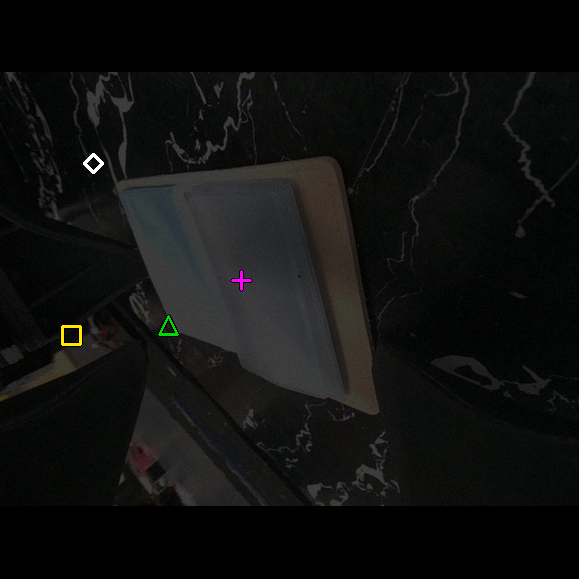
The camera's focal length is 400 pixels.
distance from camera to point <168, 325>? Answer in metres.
0.304
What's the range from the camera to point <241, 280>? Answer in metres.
0.177
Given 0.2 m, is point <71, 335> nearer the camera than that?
no
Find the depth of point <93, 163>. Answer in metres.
0.244
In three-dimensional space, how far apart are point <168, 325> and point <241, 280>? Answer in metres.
0.150
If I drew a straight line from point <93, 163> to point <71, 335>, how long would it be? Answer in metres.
0.231
